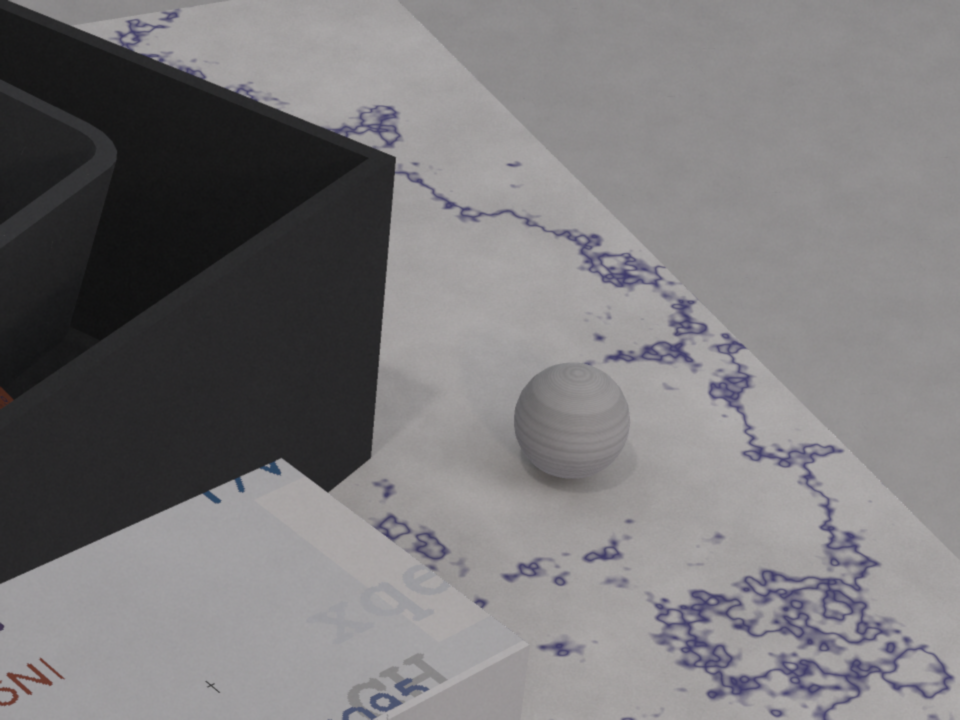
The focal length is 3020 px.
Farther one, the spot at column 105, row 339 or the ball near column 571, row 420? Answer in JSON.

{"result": "ball near column 571, row 420"}

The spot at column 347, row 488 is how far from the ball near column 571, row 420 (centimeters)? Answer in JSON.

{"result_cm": 8.0}

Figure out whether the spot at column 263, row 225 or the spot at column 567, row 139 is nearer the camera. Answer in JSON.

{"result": "spot at column 263, row 225"}

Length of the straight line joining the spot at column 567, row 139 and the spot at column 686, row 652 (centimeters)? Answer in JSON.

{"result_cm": 190.0}

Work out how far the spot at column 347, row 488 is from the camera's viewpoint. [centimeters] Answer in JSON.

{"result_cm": 102.5}

